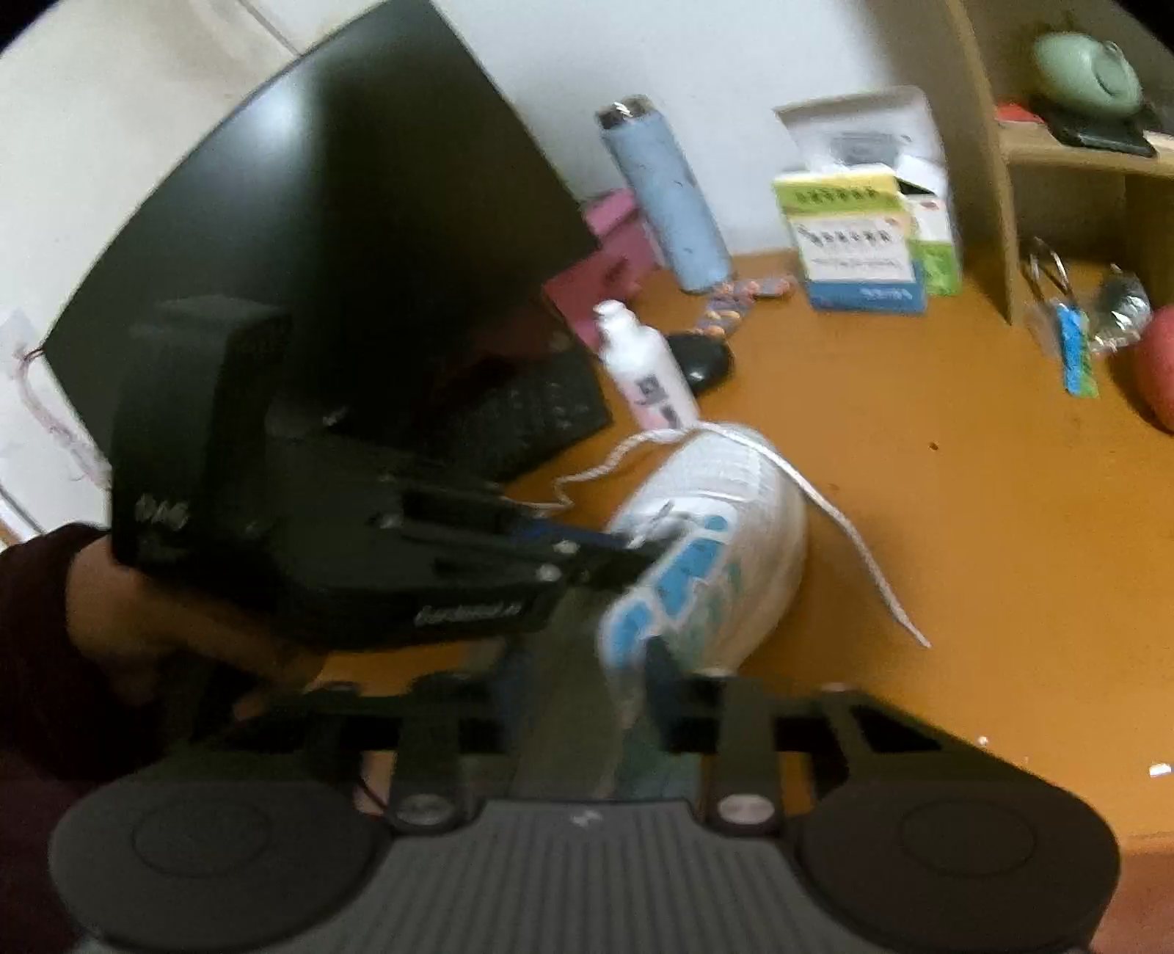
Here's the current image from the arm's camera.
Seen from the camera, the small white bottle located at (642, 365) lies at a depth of fourteen inches.
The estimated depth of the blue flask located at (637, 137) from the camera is sixteen inches.
